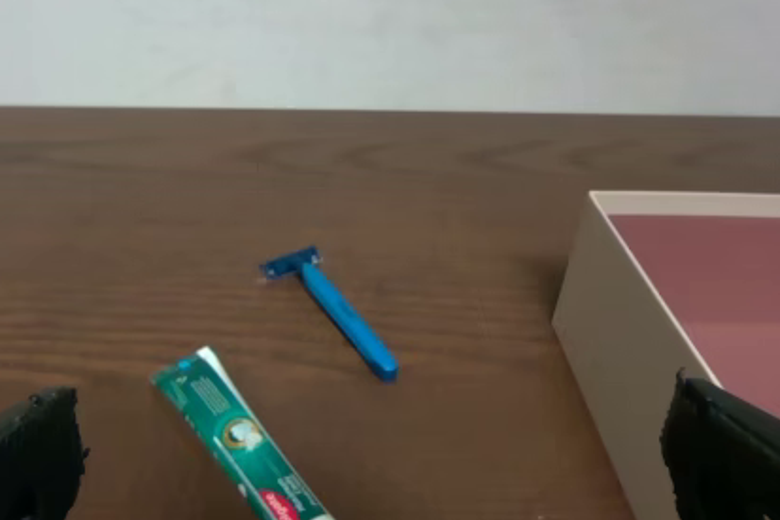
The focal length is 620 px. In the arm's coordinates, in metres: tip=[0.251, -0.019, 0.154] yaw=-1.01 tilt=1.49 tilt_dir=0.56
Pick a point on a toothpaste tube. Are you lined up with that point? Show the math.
Toothpaste tube: at (195, 384)
Going straight down, the gripper lands: below the picture
Gap right in the picture: about -0.068 m
Gap up in the picture: about 0.145 m
Picture right, in the arm's axes = (cos(yaw), sin(yaw)) = (cos(-1.01), sin(-1.01)) = (0.532, -0.847)
Picture up, in the arm's axes = (-sin(yaw), cos(yaw)) = (0.847, 0.532)
Move = gap right * picture right + gap up * picture up = -0.068 * (0.532, -0.847) + 0.145 * (0.847, 0.532) = (0.087, 0.135) m
New position = tip + move = (0.251, -0.019) + (0.087, 0.135) = (0.338, 0.116) m
Length of the move = sqrt(0.087^2 + 0.135^2) = 0.161 m
Lined up (within 0.02 m)? 0.161 >= 0.02, so no
